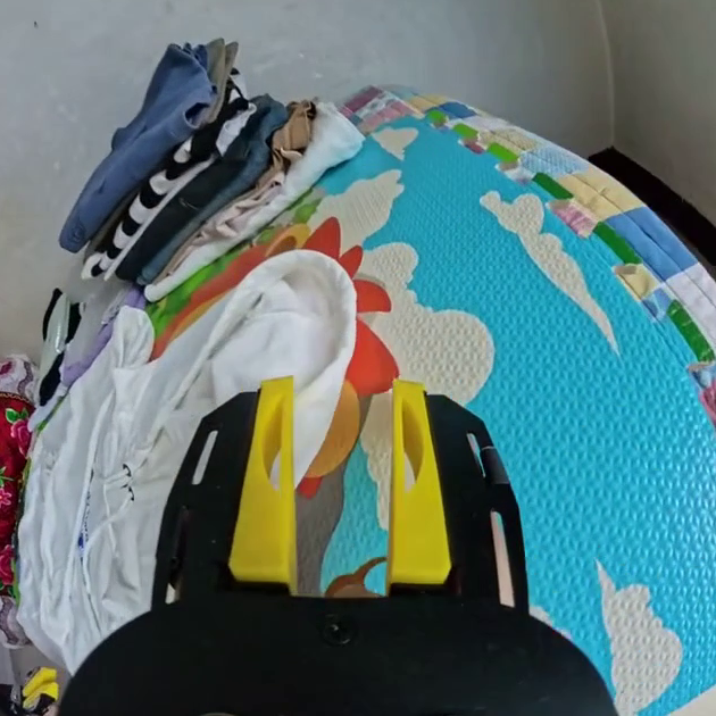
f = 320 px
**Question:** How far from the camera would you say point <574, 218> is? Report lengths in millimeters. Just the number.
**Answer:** 212

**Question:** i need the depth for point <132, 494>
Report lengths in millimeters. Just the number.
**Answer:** 295

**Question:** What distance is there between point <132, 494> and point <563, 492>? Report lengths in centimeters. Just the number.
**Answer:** 41.8

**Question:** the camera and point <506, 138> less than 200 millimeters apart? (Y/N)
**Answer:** N

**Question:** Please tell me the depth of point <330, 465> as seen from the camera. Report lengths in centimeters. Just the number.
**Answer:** 21.8

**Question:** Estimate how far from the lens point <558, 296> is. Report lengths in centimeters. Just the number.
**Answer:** 19.4

